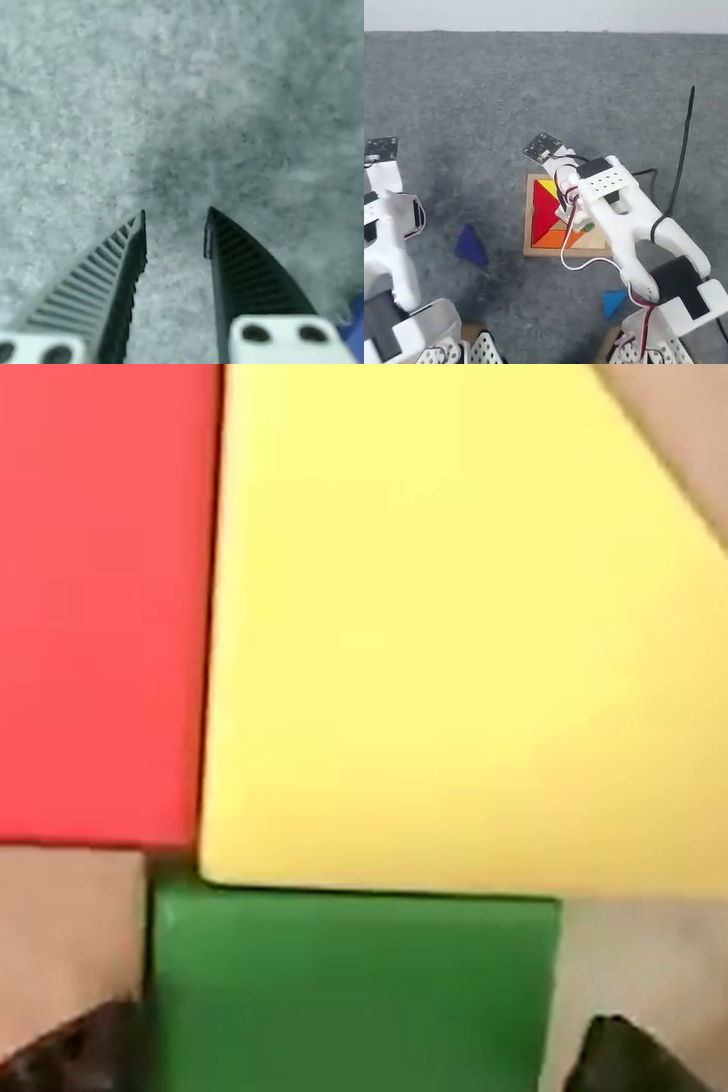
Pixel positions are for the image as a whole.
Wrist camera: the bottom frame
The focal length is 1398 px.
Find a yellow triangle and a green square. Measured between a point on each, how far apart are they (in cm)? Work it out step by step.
Yellow triangle: pixel (490, 611), depth ≈ 11.3 cm
Green square: pixel (349, 1056), depth ≈ 12.6 cm
Gap in the image plane ≈ 3.9 cm
Depth gap = 12.6 - 11.3 = 1.3 cm
Distance = √(gap in the image plane² + depth gap²) = √(3.9² + 1.3²) = 4.1 cm
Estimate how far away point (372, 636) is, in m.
0.113
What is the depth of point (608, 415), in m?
0.108
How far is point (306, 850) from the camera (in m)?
0.119
